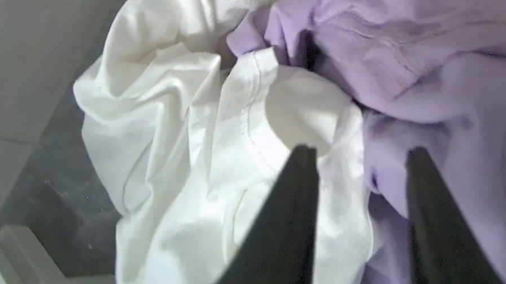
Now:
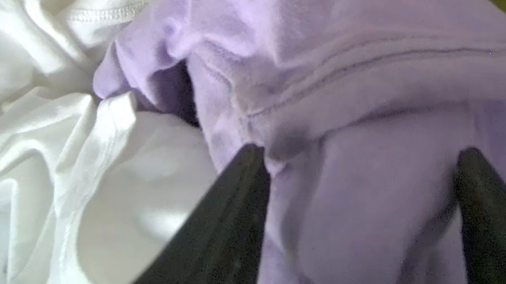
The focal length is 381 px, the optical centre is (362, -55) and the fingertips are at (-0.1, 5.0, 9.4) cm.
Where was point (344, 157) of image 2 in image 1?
[467, 66]
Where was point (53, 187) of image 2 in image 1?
[187, 116]
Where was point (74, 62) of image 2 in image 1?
[207, 30]
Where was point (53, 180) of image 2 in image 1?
[188, 112]
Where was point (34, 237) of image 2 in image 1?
[167, 152]
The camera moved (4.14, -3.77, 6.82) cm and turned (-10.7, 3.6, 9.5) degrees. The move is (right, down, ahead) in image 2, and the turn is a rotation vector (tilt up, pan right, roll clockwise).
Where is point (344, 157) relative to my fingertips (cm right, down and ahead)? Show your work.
In image 1: (467, 66)
Lens distortion: small
With the camera's turn undone = (467, 66) rotated by (10.7, -3.6, -9.5) degrees = (450, -26)
Shift in y = -26 - 157 = -183 px
Pixels from centre = -26 - (-55) = 29 px
Depth = (focal length * move down - pixels from centre * move ahead) / shift = (381 * (-3.77) - 29 * 6.82) / (-183) = (-1436.37 - 197.78) / (-183) = -1634.15 / (-183) = 8.9 cm
Right of the camera: about -0.4 cm
Down from the camera: about 4.7 cm
Offset = (right, down, depth) - fingertips = (-0.4, 4.7, 8.9) - (-0.1, 5.0, 9.4) = (-0.3, -0.3, -0.5) cm
Between the fingers? yes
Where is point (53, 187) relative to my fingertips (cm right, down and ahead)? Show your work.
In image 1: (187, 116)
Lens distortion: small
With the camera's turn undone = (187, 116) rotated by (10.7, -3.6, -9.5) degrees = (195, 67)
Shift in x = 195 - 53 = 142 px
Pixels from centre = 195 - 362 = -167 px
Depth = (focal length * move right - pixels from centre * move ahead) / shift = (381 * 4.14 - (-167) * 6.82) / 142 = (1577.34 - (-1138.94)) / 142 = 2716.28 / 142 = 19.1 cm
Right of the camera: about -15.4 cm
Down from the camera: about 11.3 cm
Offset = (right, down, depth) - fingertips = (-15.4, 11.3, 19.1) - (-0.1, 5.0, 9.4) = (-15.3, 6.3, 9.7) cm
Between the fingers? no
